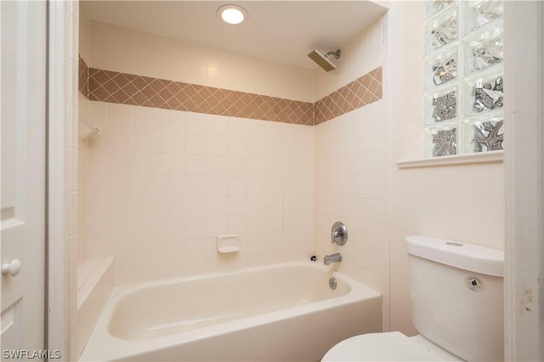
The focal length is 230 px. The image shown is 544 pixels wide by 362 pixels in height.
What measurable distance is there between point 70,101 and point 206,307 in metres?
1.46

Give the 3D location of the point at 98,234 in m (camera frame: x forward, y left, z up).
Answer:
(1.46, 1.10, -0.34)

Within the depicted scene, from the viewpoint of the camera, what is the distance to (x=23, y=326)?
63 centimetres

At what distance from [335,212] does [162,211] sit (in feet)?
4.13

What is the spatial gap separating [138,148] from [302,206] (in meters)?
1.32

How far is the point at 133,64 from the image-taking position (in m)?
1.55

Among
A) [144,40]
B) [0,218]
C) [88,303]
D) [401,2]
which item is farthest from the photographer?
[144,40]

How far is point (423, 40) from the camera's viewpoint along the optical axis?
4.42ft

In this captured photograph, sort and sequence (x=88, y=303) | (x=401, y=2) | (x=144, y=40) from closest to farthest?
(x=88, y=303) < (x=401, y=2) < (x=144, y=40)

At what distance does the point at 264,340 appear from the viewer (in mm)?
1075

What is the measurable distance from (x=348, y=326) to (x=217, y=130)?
1519mm

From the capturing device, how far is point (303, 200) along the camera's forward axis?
202 centimetres

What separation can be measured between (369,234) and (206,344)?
3.56ft

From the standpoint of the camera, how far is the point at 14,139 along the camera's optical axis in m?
0.61

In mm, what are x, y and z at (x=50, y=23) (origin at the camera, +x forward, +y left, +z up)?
(729, 696, 496)

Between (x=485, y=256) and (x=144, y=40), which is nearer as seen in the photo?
(x=485, y=256)

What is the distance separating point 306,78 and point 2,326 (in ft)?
7.18

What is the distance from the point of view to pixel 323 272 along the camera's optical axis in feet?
5.92

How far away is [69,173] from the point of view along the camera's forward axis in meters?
0.78

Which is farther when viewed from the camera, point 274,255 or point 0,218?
point 274,255

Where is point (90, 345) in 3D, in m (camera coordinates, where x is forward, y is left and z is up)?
(0.93, 0.73, -0.66)

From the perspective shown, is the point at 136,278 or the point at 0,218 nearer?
the point at 0,218

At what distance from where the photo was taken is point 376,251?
1436mm
